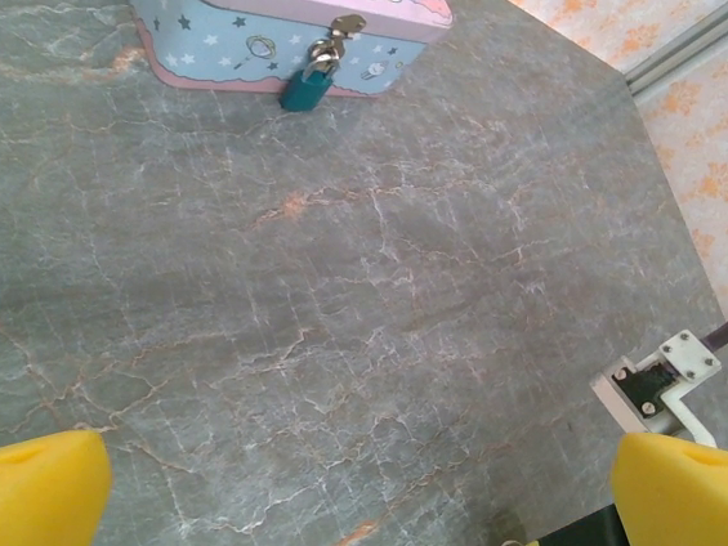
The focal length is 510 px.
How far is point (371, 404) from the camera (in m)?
0.262
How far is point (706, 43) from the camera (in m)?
0.691
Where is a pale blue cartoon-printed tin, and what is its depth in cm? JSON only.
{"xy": [226, 23], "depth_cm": 23.8}
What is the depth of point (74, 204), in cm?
21.5
